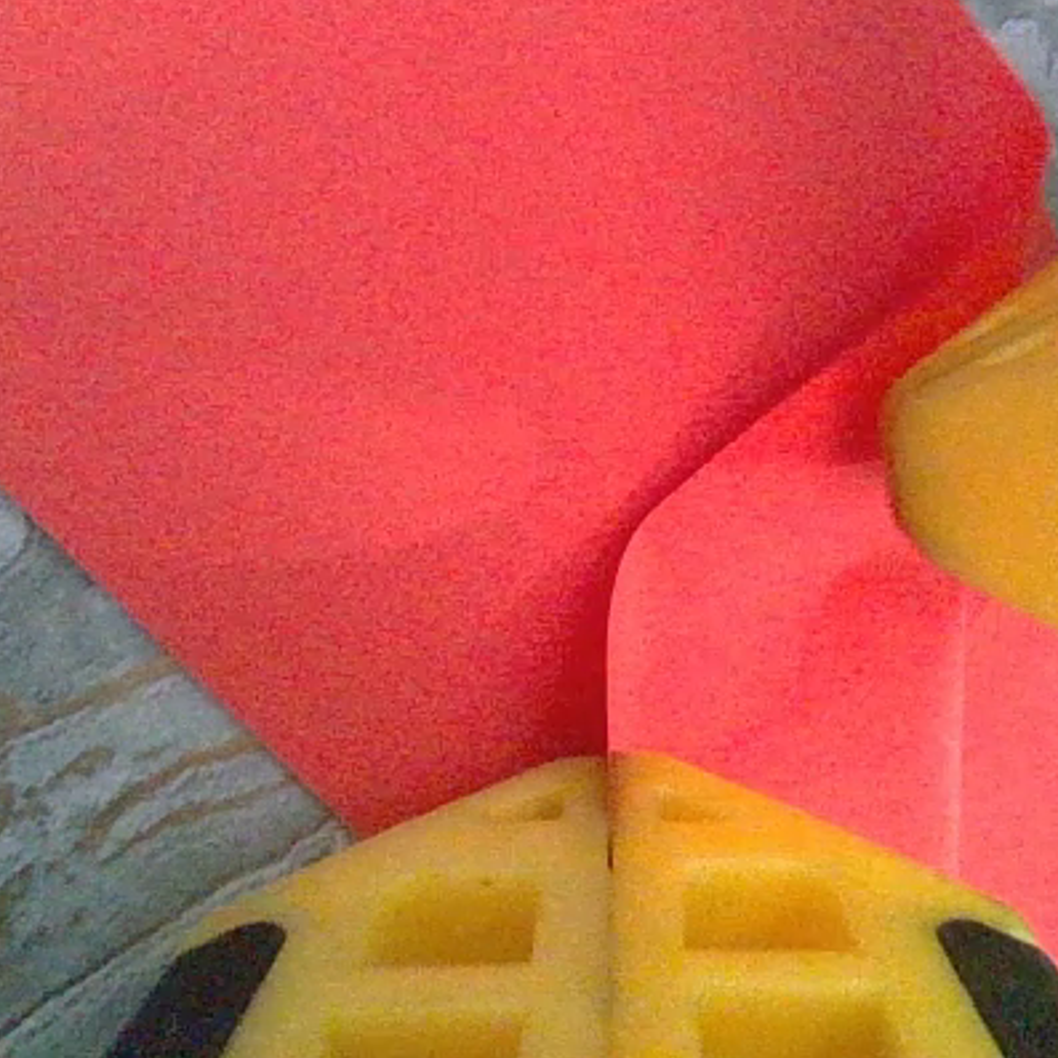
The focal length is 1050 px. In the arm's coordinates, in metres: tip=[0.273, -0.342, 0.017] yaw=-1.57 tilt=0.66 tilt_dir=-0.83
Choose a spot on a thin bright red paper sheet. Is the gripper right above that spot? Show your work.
Thin bright red paper sheet: pixel (353, 179)
Where the gripper would land: (591, 807)
Error right in the picture: about -0.022 m
Error up in the picture: about 0.055 m
Picture right, in the arm's axes = (cos(yaw), sin(yaw)) = (cos(-1.57), sin(-1.57)) = (0.001, -1.000)
Picture up, in the arm's axes = (-sin(yaw), cos(yaw)) = (1.000, 0.001)
Move = error right * picture right + error up * picture up = -0.022 * (0.001, -1.000) + 0.055 * (1.000, 0.001) = (0.055, 0.022) m
New position = tip + move = (0.273, -0.342) + (0.055, 0.022) = (0.328, -0.320) m
Distance to move = sqrt(0.055^2 + 0.022^2) = 0.059 m
Lined up (within 0.02 m)? 0.059 >= 0.02, so no
